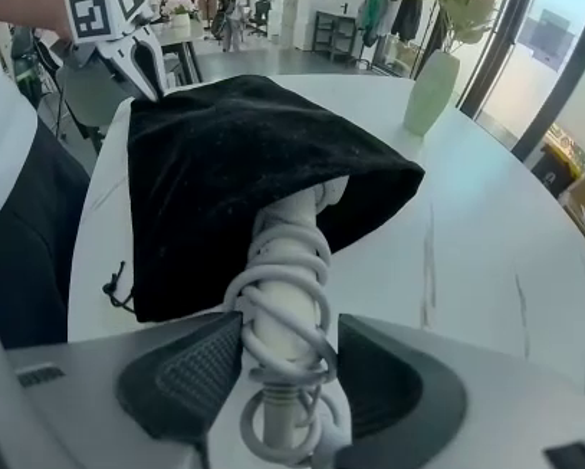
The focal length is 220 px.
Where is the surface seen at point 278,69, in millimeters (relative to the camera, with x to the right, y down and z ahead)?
(-197, -2207, 2425)

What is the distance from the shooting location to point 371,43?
2333 millimetres

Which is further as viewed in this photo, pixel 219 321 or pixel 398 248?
pixel 398 248

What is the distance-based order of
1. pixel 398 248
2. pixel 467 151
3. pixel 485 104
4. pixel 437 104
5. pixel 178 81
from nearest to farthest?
pixel 398 248 → pixel 437 104 → pixel 467 151 → pixel 178 81 → pixel 485 104

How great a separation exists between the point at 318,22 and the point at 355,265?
4461mm

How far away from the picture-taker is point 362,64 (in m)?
2.76

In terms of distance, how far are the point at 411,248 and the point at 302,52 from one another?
14.058 ft

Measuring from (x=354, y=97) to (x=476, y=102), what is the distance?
8.983 ft

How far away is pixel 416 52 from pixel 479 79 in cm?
99.8

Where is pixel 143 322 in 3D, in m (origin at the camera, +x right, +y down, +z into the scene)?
(-0.101, 0.063, 0.128)

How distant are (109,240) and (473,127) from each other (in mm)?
633

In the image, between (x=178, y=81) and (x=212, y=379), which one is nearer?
(x=212, y=379)

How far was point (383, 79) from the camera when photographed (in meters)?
0.42

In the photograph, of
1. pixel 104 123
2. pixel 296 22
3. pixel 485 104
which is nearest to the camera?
pixel 104 123

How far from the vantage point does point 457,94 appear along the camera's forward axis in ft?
6.29

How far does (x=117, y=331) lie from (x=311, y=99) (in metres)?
0.38

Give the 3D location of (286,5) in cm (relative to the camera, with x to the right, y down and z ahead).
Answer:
(-11.4, -445.5, 287.7)

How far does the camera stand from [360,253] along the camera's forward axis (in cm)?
17.4

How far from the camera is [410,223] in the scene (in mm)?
197

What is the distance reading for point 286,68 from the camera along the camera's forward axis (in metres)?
2.48

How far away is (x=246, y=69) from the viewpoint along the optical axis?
237.1 centimetres

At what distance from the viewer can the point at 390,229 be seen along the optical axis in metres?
0.19

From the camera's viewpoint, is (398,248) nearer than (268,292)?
No
